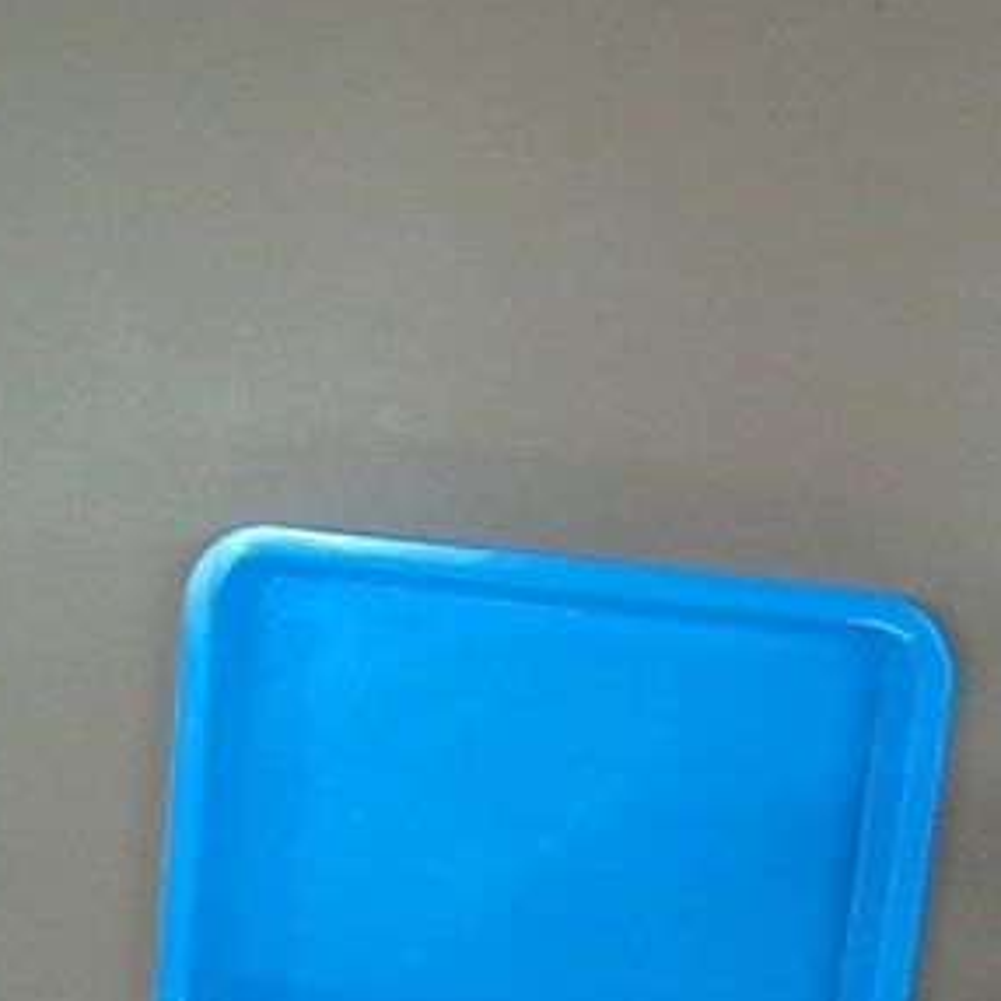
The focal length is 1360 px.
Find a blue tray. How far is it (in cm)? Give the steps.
Position in the image: (547, 841)
Edges: (173, 809), (917, 894)
Span in the image = sqrt((917 - 173)^2 + (894 - 809)^2) = 749 px
Real span ≈ 33.0 cm
Depth = focal length * real span / span in the image = 1360 * 33.0 / 749 = 59.9 cm
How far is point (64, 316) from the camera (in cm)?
60.6
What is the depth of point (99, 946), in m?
0.63
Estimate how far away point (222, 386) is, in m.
0.61
